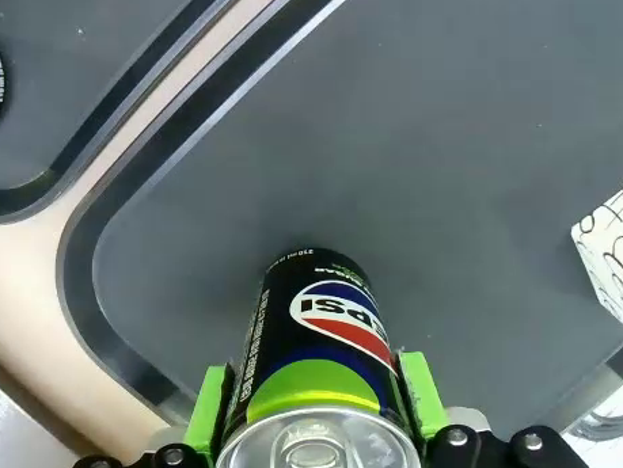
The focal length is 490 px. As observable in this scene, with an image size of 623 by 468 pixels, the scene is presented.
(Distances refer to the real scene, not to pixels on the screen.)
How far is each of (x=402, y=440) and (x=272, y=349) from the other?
45 mm

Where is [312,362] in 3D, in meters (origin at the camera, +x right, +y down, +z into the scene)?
(0.000, 0.031, 0.117)

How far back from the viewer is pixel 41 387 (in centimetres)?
23.7

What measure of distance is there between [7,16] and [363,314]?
0.194 meters

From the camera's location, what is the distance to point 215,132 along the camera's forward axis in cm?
19.6

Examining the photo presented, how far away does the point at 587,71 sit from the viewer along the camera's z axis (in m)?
0.191

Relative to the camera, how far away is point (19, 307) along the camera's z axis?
221 millimetres

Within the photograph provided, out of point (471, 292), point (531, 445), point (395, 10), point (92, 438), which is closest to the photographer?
point (531, 445)

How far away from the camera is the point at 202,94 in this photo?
19.1cm

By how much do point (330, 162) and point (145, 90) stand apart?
0.082 meters

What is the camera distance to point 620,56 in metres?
0.188

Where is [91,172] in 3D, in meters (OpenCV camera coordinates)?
(-0.096, -0.027, 0.200)

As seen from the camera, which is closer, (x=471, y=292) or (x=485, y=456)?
(x=485, y=456)

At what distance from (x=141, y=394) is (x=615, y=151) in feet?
0.854

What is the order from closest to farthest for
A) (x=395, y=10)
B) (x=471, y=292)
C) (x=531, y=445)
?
(x=531, y=445) < (x=395, y=10) < (x=471, y=292)

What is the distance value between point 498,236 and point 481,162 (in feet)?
0.119

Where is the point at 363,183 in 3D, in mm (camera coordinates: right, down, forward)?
(22, -21, 205)

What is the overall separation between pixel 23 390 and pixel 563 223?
0.981ft

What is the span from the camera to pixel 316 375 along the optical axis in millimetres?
112

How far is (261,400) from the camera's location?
10.8cm

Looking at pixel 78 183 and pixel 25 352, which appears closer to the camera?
pixel 78 183

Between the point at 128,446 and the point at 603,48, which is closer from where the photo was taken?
the point at 603,48

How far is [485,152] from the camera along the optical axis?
0.203m
